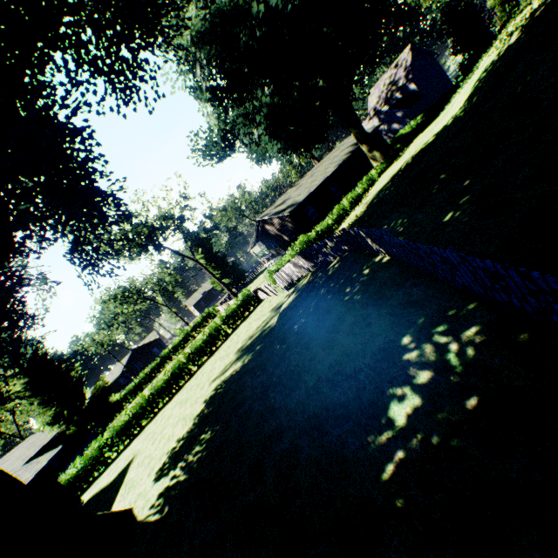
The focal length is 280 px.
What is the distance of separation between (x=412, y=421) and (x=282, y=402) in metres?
4.84

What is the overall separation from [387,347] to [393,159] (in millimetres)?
25203

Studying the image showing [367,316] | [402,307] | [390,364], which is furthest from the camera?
[367,316]

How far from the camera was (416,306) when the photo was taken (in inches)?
275

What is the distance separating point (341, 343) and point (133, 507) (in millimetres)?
11394

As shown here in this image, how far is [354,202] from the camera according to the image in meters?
25.1

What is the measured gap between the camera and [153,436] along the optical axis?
18.1 m

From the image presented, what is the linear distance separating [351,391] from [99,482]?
2176 centimetres

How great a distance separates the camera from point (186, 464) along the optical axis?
1114 centimetres

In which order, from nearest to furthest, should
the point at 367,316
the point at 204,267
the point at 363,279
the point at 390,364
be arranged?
the point at 390,364 < the point at 367,316 < the point at 363,279 < the point at 204,267

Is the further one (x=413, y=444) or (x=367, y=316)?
(x=367, y=316)

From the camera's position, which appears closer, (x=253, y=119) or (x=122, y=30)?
(x=122, y=30)

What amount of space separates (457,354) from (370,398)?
81.7 inches

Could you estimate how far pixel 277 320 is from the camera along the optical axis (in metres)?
16.4

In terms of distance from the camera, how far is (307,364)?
9.22 meters

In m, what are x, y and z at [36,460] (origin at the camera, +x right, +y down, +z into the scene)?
(-15.43, 11.56, 17.73)

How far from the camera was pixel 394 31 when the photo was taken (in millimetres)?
29938

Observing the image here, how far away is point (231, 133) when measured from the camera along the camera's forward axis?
25469mm

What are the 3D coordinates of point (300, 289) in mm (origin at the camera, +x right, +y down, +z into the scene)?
(1334, 681, 17422)

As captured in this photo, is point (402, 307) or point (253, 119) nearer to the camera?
point (402, 307)

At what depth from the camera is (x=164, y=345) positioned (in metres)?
69.8

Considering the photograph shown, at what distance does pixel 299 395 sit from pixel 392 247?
5197 mm

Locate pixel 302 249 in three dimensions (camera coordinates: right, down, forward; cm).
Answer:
(189, -238, 2278)
